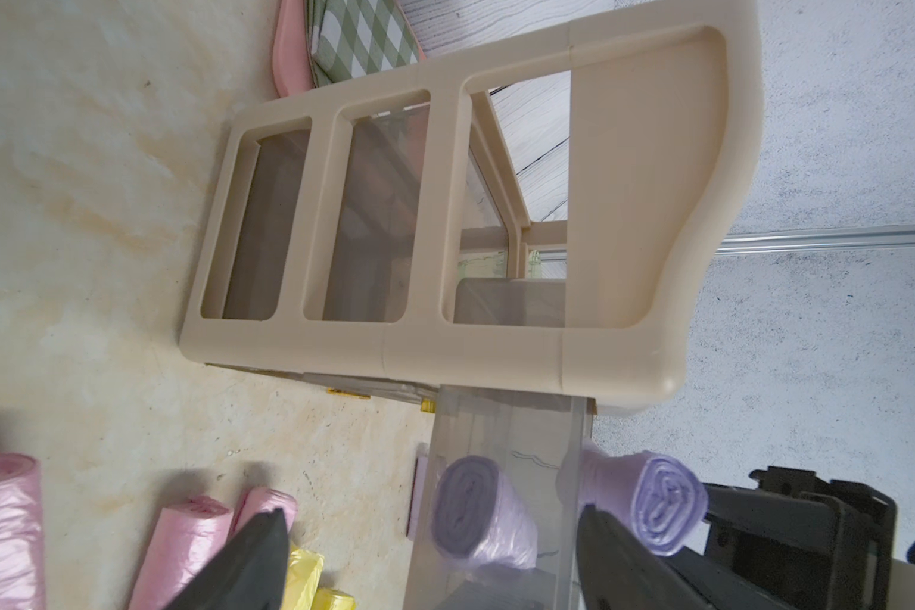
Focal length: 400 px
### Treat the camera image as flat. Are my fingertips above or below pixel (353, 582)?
above

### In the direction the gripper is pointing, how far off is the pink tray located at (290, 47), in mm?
300

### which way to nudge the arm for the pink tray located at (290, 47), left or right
left

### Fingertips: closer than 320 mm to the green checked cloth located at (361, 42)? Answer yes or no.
no

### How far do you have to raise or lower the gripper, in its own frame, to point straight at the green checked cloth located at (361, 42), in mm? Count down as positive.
-116

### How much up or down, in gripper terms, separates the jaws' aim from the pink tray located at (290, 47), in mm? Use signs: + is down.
-108

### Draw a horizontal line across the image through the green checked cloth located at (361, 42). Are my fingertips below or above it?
below

